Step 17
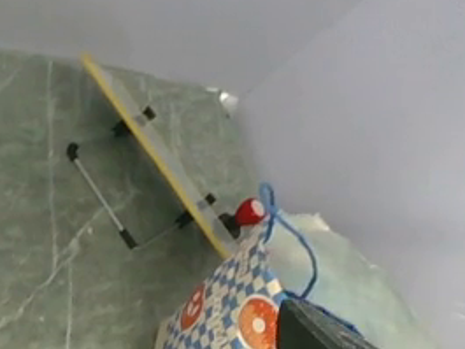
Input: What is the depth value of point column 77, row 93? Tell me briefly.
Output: Looks like 91.1 cm.
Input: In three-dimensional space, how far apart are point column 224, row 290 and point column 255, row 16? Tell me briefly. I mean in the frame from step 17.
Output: I get 49.7 cm.
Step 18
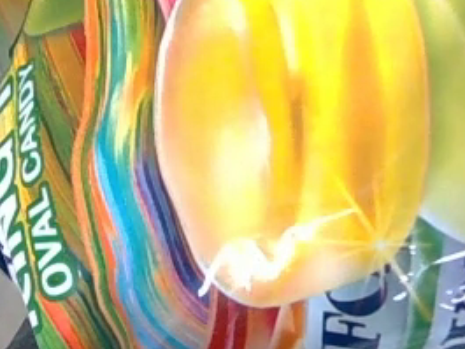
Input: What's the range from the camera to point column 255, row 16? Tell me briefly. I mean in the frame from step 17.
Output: It's 100.0 cm away.
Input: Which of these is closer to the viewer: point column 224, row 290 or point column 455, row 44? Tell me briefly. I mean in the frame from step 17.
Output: I'd say point column 224, row 290.
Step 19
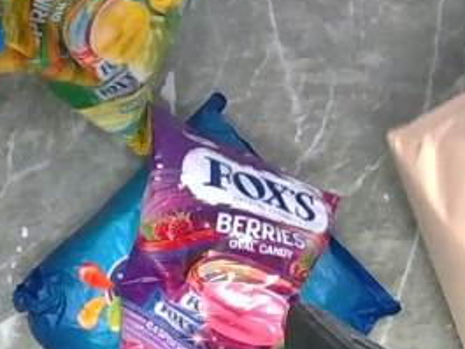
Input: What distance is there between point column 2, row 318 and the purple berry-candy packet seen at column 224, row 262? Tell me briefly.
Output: My estimate is 14.4 cm.
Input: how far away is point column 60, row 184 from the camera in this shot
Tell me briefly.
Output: About 42.9 cm from the camera.
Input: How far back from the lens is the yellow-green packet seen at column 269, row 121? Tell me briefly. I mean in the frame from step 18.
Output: It's 9.0 cm away.
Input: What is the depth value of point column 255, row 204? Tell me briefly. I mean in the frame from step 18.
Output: That's 9.0 cm.
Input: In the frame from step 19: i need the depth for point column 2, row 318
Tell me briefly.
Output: That's 40.4 cm.
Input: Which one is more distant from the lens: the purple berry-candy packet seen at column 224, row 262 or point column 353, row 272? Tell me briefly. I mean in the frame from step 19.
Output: Point column 353, row 272, it's more distant.
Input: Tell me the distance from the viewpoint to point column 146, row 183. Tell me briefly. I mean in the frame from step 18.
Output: The camera is 9.3 cm from point column 146, row 183.
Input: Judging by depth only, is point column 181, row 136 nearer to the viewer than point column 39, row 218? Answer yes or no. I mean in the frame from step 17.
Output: No.
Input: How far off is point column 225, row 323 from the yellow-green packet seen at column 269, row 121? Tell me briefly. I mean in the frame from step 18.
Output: I get 2.7 cm.
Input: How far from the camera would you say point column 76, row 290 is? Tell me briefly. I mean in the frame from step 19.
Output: Roughly 37.8 cm.
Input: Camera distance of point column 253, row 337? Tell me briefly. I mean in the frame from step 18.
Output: Roughly 9.1 cm from the viewpoint.
